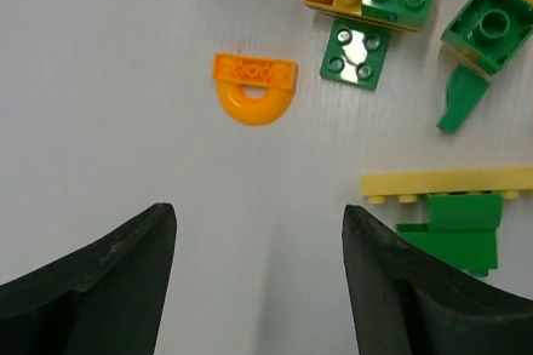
Measured horizontally, which side edge of the photo is a longer distance from the green brick near (356,52): right or left?
left
Trading the positions of the green square lego near (496,22) and the green brick near (356,52), which of them, the green square lego near (496,22) or the green brick near (356,52), moves to the left?
the green square lego
